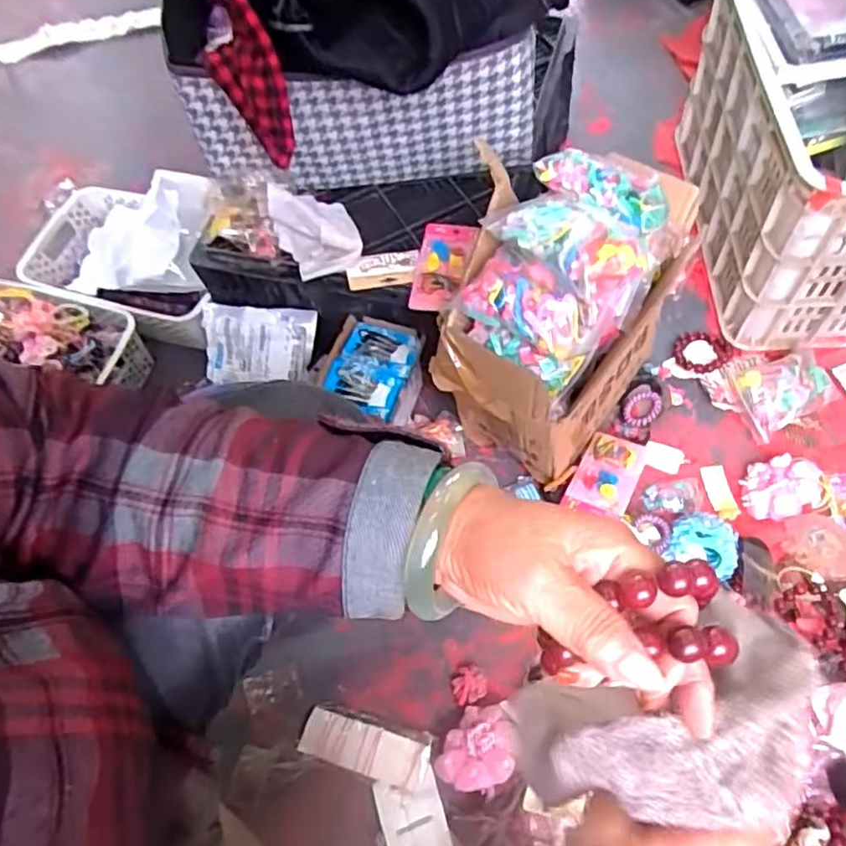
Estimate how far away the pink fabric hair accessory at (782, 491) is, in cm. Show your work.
Opposite edges: (740, 486), (824, 486)
Actual size: about 10.9 cm
Apparent size = 824 - 740 = 84 px
Focal length: about 650 px
Depth = focal length * actual size / apparent size = 650 * 10.9 / 84 = 84.3 cm
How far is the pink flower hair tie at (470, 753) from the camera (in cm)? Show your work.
Opposite edges: (475, 706), (475, 793)
Actual size: about 9.5 cm
Apparent size = 793 - 706 = 87 px
Depth = focal length * actual size / apparent size = 650 * 9.5 / 87 = 71.0 cm
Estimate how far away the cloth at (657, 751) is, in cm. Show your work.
Opposite edges: (510, 715), (811, 715)
Actual size: about 14.9 cm
Apparent size = 811 - 510 = 301 px
Depth = focal length * actual size / apparent size = 650 * 14.9 / 301 = 32.2 cm
